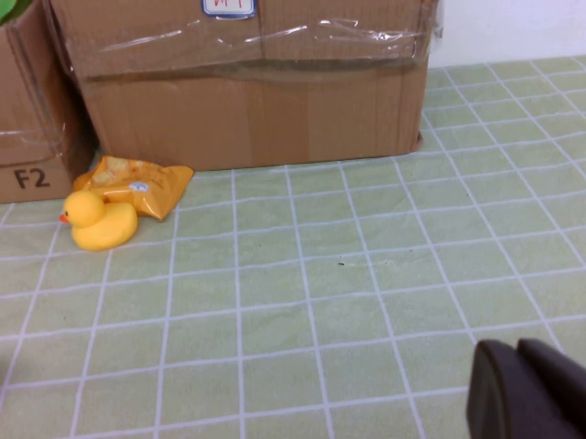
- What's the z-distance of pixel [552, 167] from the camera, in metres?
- About 0.489 m
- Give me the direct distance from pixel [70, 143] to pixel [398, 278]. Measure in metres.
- About 0.303 m
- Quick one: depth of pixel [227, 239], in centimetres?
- About 44.4 cm
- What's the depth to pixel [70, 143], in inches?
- About 19.1 in
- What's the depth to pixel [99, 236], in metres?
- About 0.434 m
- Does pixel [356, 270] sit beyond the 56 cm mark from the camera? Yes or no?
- No
